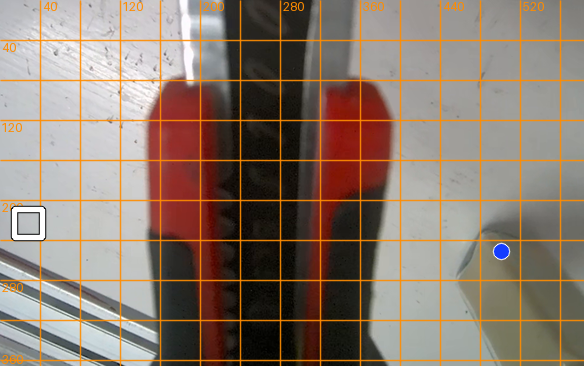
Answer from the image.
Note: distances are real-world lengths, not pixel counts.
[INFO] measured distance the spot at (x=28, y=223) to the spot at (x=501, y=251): 277 mm
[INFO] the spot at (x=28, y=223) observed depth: 254 mm
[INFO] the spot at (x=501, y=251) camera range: 243 mm
